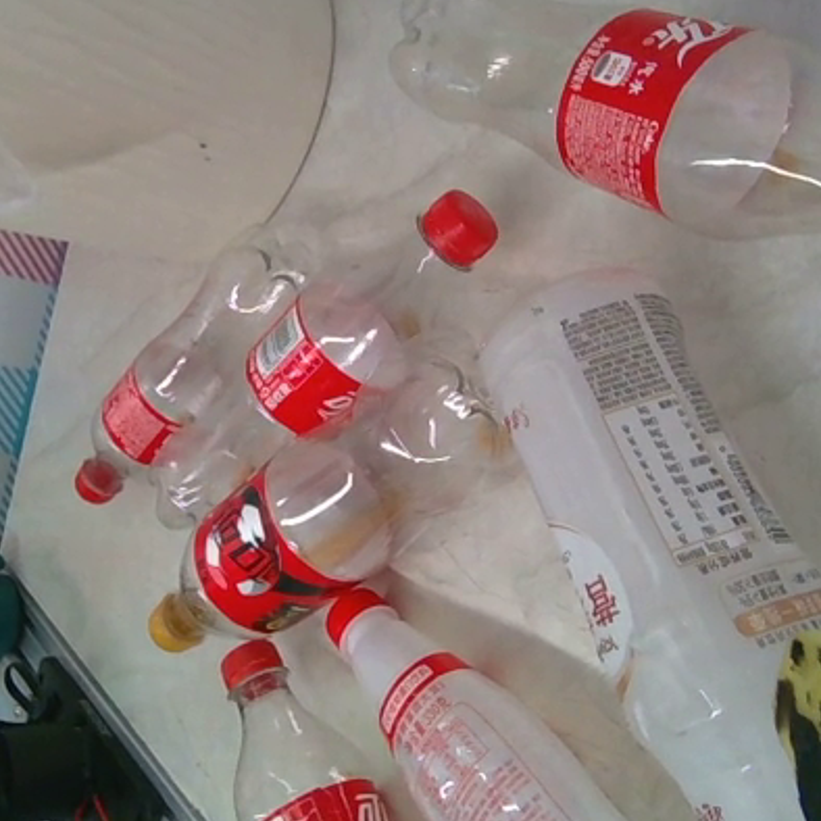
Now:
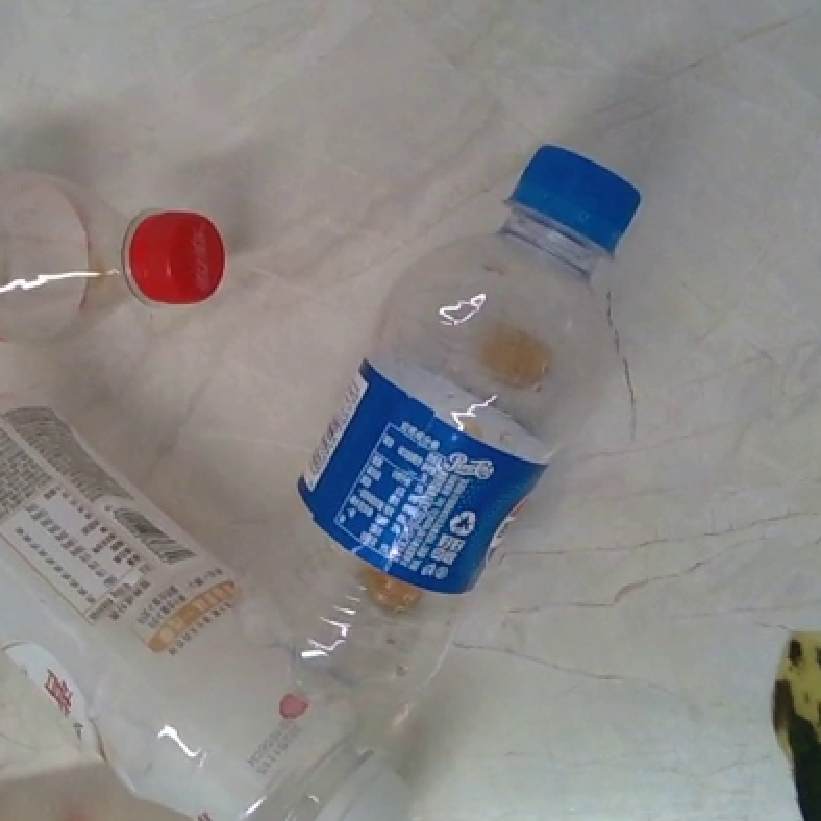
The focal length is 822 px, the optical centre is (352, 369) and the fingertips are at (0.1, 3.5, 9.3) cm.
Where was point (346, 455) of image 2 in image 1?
out of view
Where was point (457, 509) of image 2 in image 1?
out of view
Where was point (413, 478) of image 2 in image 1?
out of view
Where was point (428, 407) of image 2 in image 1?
out of view
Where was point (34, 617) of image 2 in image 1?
[608, 519]
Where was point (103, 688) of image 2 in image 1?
[662, 632]
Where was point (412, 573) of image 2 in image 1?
out of view
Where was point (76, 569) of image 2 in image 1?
[674, 499]
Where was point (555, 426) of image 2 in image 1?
out of view
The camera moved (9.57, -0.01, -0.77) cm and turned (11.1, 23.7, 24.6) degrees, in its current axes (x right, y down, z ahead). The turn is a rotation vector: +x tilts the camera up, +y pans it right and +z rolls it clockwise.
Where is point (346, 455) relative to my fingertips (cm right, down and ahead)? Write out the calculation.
Same point in image 1: out of view, so can't triangulate
Estimated depth ≈ 20.8 cm
Right of the camera = (x − centre x) × depth ÷ focal length = (346 − 352) × 20.8 ÷ 822 = -0.2 cm
Down from the camera = (y − centre y) × depth ÷ focal length = (455 − 369) × 20.8 ÷ 822 = 2.2 cm
From the fingertips = (right, down, depth) − fingertips = (-0.2, 2.2, 20.8) − (0.1, 3.5, 9.3) = (-0.3, -1.3, 11.5) cm
Between the fingers? no
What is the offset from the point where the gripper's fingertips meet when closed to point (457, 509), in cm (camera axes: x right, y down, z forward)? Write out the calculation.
Same point in image 1: out of view, so can't triangulate
Estimated depth ≈ 20.2 cm
Right of the camera = (x − centre x) × depth ÷ focal length = (457 − 352) × 20.2 ÷ 822 = 2.6 cm
Down from the camera = (y − centre y) × depth ÷ focal length = (509 − 369) × 20.2 ÷ 822 = 3.4 cm
From the fingertips = (right, down, depth) − fingertips = (2.6, 3.4, 20.2) − (0.1, 3.5, 9.3) = (2.5, -0.1, 10.9) cm
Between the fingers? no
